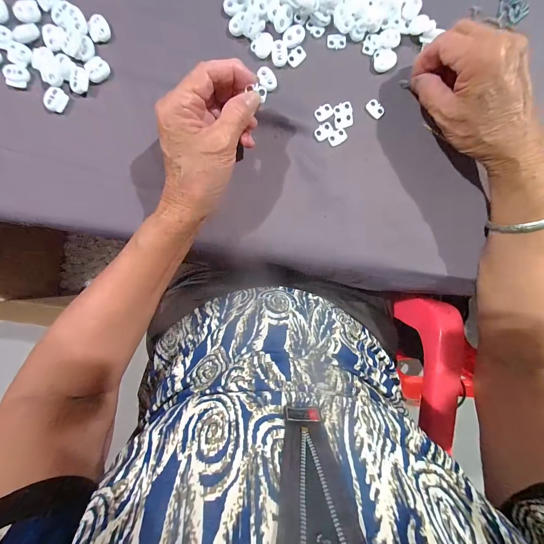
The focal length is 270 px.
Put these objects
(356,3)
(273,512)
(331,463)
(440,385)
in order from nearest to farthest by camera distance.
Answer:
1. (273,512)
2. (331,463)
3. (356,3)
4. (440,385)

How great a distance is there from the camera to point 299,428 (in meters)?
0.19

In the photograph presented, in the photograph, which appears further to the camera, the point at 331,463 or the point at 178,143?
the point at 178,143

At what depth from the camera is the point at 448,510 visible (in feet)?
0.55

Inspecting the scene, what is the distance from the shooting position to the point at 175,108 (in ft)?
0.65

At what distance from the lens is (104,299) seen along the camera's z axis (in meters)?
0.23

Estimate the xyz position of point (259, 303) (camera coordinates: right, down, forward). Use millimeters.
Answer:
(-14, 37, 306)

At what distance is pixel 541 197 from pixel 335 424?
0.25 metres

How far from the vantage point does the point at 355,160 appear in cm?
27.3

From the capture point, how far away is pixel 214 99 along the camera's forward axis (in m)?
0.23

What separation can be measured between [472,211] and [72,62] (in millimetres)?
458

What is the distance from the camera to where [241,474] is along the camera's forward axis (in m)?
0.16

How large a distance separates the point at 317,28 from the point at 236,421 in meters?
0.36

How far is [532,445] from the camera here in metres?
0.22

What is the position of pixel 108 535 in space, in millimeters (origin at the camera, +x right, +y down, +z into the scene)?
(-88, 142, 144)

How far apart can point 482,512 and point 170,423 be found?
0.693ft

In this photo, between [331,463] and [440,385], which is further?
[440,385]

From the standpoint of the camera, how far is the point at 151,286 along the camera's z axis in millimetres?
245

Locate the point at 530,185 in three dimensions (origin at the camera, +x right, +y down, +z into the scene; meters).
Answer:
(0.213, -0.071, 0.219)

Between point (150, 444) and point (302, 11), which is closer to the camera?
point (150, 444)

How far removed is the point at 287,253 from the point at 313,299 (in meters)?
0.08

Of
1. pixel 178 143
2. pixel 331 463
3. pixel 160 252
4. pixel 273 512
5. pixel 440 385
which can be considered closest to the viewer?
pixel 273 512

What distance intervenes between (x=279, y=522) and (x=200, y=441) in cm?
6.6
